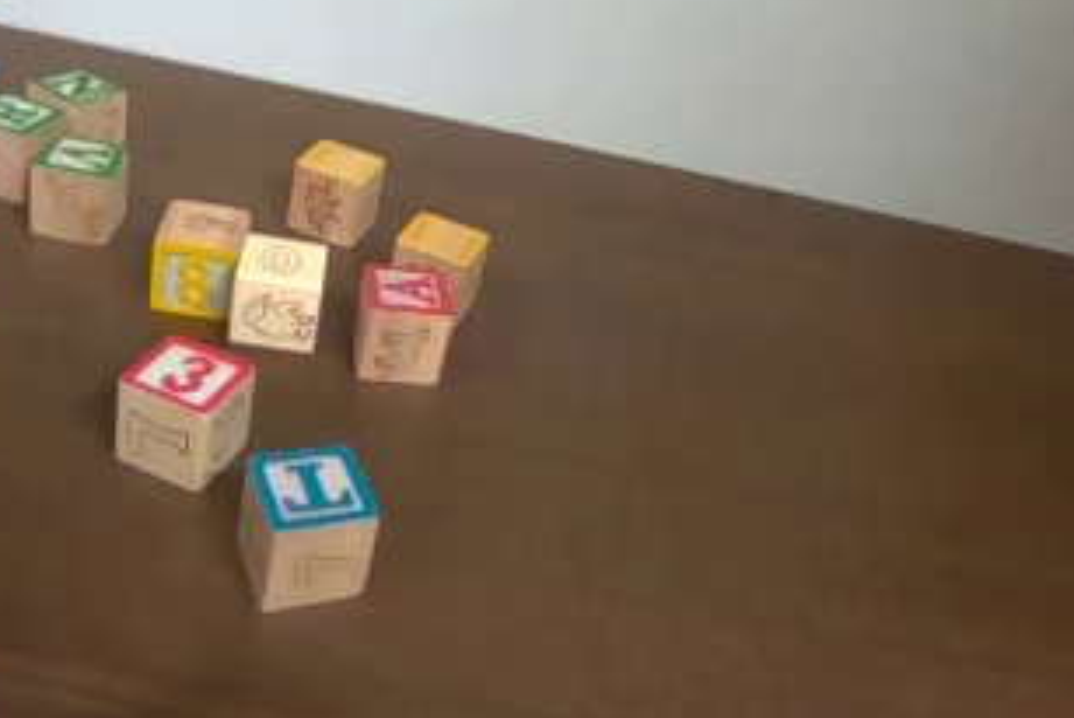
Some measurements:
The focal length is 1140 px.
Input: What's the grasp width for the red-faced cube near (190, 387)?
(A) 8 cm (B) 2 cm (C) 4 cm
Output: (C)
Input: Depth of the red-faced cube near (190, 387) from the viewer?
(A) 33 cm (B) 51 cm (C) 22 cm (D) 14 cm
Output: (A)
